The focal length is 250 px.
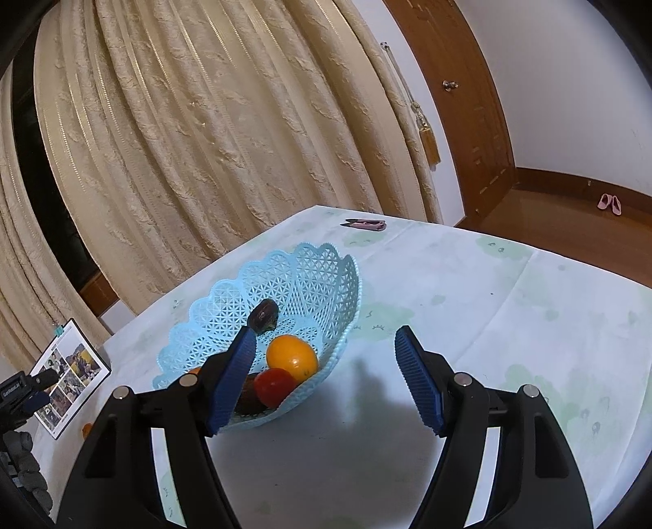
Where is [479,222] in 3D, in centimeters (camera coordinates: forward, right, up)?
(150.1, 110.0, 31.0)

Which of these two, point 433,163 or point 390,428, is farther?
point 433,163

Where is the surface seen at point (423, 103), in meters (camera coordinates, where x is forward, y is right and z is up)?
(1.006, 0.510, 0.834)

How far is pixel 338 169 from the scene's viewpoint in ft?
2.66

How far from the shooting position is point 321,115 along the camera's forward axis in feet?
2.34

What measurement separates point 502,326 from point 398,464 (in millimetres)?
118

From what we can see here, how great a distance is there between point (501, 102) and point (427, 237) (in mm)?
2214

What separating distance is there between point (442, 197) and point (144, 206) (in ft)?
4.41

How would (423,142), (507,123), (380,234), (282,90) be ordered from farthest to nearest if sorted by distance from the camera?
(507,123) → (423,142) → (282,90) → (380,234)

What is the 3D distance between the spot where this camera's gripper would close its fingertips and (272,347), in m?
0.07

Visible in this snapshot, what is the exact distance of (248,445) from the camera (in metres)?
0.15

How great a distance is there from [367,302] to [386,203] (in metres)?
0.75

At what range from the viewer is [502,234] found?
1.31 meters

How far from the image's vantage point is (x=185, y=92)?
19.83 inches

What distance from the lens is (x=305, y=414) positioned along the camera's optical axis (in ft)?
0.53

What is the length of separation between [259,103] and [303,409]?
32.25 inches

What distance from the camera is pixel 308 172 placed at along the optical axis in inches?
30.15

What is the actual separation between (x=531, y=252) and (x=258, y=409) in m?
0.28

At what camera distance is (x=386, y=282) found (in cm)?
25.0

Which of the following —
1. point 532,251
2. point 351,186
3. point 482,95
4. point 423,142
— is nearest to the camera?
point 532,251

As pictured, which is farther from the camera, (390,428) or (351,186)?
(351,186)

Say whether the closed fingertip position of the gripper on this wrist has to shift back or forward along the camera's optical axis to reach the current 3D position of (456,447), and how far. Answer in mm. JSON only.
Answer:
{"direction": "back", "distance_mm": 85}

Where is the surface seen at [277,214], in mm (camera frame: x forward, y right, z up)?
(814, -152, 175)

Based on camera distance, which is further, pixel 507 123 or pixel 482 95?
pixel 507 123

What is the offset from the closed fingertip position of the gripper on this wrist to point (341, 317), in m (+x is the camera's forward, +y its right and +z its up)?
(0.079, 0.014, -0.006)

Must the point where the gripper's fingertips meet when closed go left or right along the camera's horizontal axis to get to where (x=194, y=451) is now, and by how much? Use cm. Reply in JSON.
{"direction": "left", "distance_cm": 3.3}

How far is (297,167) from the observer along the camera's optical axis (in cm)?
77.0
